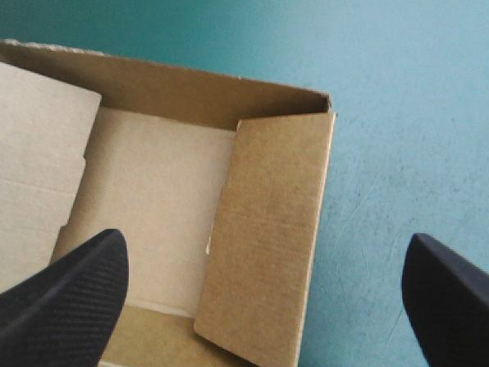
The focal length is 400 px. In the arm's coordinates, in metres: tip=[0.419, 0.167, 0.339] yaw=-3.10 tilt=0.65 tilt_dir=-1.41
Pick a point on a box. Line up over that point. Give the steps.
Box: at (207, 163)
Where the gripper would land: (286, 267)
Offset right in the image ~ -0.076 m
Offset up in the image ~ 0.095 m
Image right, in the arm's axes = (cos(yaw), sin(yaw)) = (cos(-3.10), sin(-3.10)) = (-0.999, -0.042)
Image up, in the arm's axes = (-sin(yaw), cos(yaw)) = (0.042, -0.999)
Move = offset right * image right + offset up * image up = -0.076 * (-0.999, -0.042) + 0.095 * (0.042, -0.999) = (0.080, -0.092) m
Goal = tip + move = (0.419, 0.167) + (0.080, -0.092) = (0.499, 0.075) m
Distance to move = sqrt(0.080**2 + (-0.092)**2) = 0.122 m
Lined up to begin with (within 0.02 m)? 0.122 >= 0.02, so no
